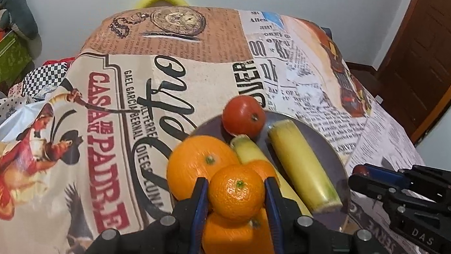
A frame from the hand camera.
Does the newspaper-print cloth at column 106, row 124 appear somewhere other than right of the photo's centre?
yes
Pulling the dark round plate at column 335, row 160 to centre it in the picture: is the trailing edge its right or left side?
right
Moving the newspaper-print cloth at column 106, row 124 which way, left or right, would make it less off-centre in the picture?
right
